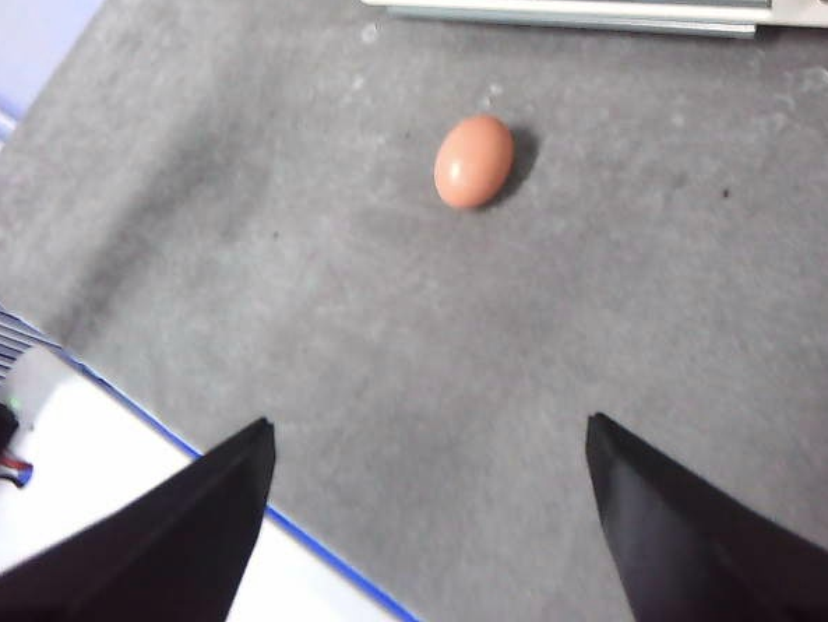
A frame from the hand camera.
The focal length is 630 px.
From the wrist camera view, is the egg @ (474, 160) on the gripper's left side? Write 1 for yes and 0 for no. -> 0
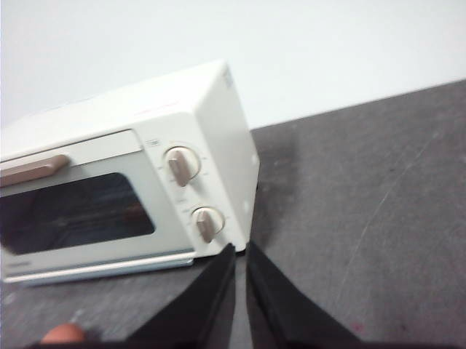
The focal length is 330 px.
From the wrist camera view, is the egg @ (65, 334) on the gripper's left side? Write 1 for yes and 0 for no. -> 1
